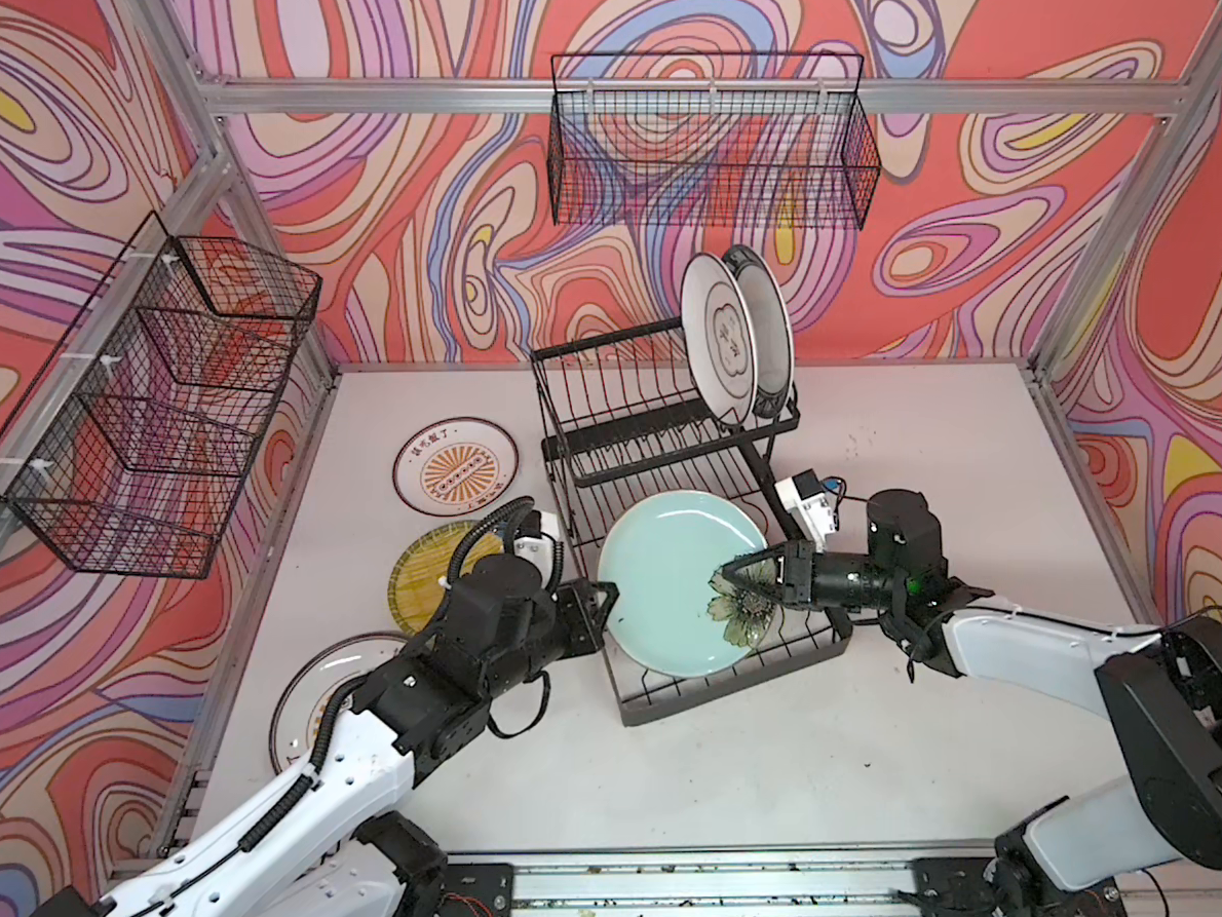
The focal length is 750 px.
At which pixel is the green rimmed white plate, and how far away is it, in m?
(746, 262), 0.860 m
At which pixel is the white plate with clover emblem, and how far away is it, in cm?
(720, 331), 87.5 cm
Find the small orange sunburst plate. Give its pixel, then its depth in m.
(450, 466), 1.096 m
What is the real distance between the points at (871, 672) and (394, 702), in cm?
58.3
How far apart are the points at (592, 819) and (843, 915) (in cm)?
27.3
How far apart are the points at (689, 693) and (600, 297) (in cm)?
60.9
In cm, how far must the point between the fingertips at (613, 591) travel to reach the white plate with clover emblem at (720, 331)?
32.1
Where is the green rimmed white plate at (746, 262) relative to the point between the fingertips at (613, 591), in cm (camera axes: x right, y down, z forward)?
14.8, -36.2, 7.2
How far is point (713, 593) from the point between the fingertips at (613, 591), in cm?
10.9
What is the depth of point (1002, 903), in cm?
72.4
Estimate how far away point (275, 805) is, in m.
0.48
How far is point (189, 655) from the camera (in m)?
0.92
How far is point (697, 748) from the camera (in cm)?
85.3
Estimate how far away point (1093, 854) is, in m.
0.59
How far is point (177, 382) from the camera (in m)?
0.83
